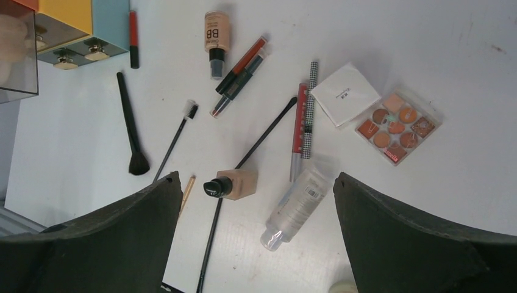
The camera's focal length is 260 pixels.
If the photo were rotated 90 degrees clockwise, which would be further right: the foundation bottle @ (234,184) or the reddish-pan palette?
the reddish-pan palette
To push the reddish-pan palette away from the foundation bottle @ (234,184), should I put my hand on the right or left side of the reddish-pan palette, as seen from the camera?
left
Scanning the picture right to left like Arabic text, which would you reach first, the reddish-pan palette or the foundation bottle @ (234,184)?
the reddish-pan palette
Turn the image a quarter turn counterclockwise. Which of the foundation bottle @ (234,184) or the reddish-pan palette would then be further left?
the reddish-pan palette
